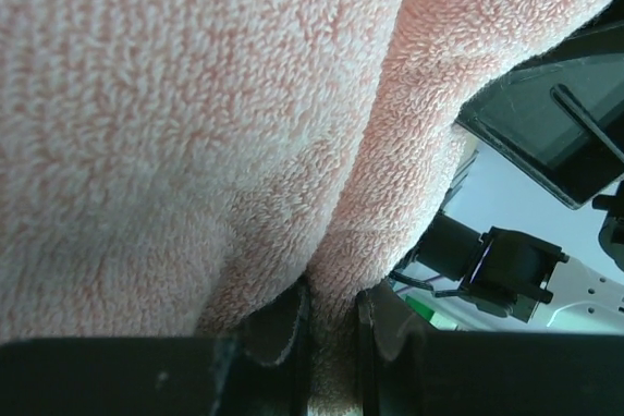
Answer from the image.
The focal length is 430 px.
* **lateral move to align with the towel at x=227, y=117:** left 21mm
